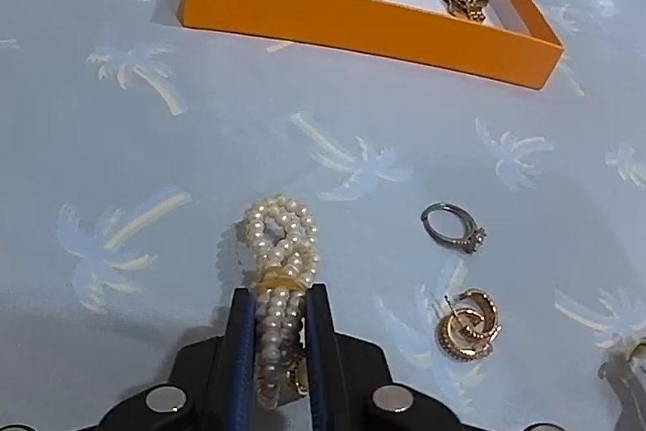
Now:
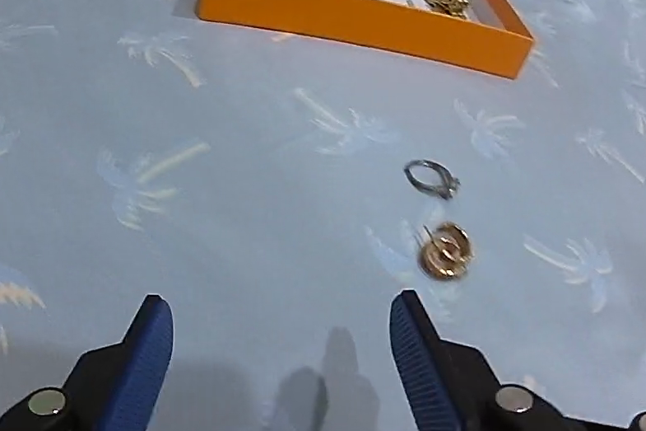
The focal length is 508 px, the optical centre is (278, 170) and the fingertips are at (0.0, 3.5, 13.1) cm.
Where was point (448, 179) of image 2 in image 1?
[472, 229]
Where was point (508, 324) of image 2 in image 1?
[535, 406]
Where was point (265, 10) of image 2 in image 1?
[258, 14]
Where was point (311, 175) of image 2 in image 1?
[312, 229]
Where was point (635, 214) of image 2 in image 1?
out of view
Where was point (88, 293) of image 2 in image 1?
[45, 395]
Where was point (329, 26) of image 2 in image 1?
[331, 33]
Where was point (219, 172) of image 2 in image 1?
[201, 231]
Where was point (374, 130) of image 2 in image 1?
[385, 165]
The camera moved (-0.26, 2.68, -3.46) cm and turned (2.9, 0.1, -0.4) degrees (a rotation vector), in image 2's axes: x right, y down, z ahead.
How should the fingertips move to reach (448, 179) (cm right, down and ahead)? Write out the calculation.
Match in image 1: (472, 229)
Lens distortion: small
With the camera's turn undone = (472, 229) rotated by (-2.9, -0.1, 0.4) degrees = (472, 257)
Disparity in y = 257 - 179 = 78 px
Pixels from centre = 257 - 170 = 87 px
Depth = (focal length · move down - pixels from centre · move ahead) / disparity = (508 · 2.68 - 87 · (-3.46)) / 78 = (1361.44 - (-301.02)) / 78 = 1662.46 / 78 = 21.3 cm
Right of the camera ≈ 7.4 cm
Down from the camera ≈ 0.4 cm
From the fingertips = (right, down, depth) - fingertips = (7.4, 0.4, 21.3) - (0.0, 3.5, 13.1) = (7.4, -3.1, 8.2) cm
Between the fingers? no
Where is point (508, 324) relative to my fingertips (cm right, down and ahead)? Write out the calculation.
Match in image 1: (535, 406)
Lens distortion: too large to triangulate
Estimated depth ≈ 16.5 cm
Right of the camera ≈ 8.3 cm
Down from the camera ≈ 5.6 cm
From the fingertips = (right, down, depth) - fingertips = (8.3, 5.6, 16.5) - (0.0, 3.5, 13.1) = (8.3, 2.1, 3.4) cm
Between the fingers? no
